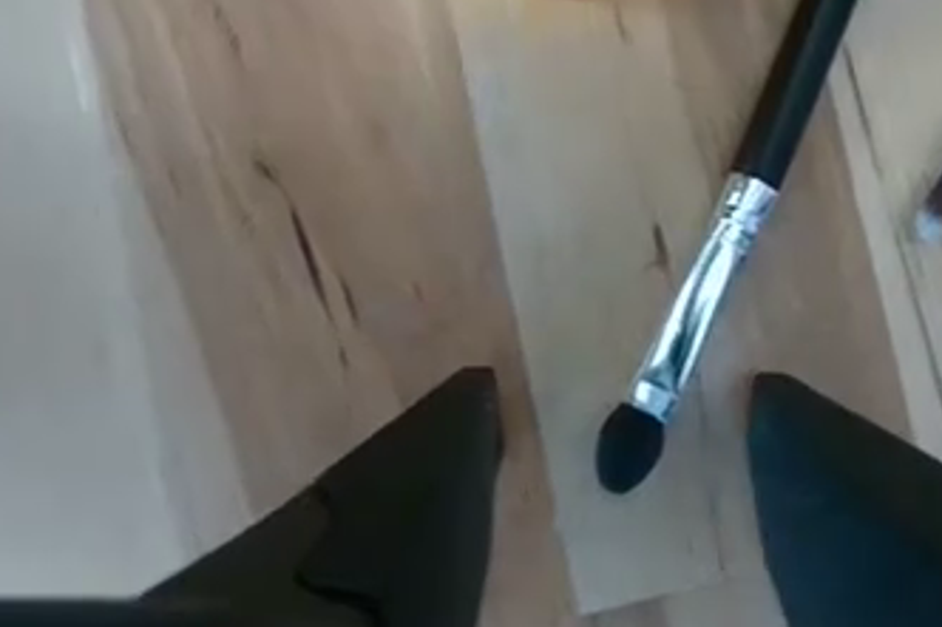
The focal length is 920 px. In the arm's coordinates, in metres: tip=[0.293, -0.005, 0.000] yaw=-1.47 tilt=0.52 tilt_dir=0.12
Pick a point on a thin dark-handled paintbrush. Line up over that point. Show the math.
Thin dark-handled paintbrush: pixel (634, 429)
Going straight down, the gripper lands at: (626, 431)
Gap right in the picture ≈ 0.001 m
Gap up in the picture ≈ 0.000 m
Picture right, in the arm's axes = (cos(yaw), sin(yaw)) = (cos(-1.47), sin(-1.47)) = (0.101, -0.995)
Picture up, in the arm's axes = (-sin(yaw), cos(yaw)) = (0.995, 0.101)
Move = gap right × picture right + gap up × picture up = 0.001 × (0.101, -0.995) + 0.000 × (0.995, 0.101) = (0.000, -0.001) m
Target = tip + move = (0.293, -0.005) + (0.000, -0.001) = (0.293, -0.006) m
Distance to move = √(0.000² + (-0.001)²) = 0.001 m
Already lined up (within 0.02 m)? 0.001 < 0.02, so yes
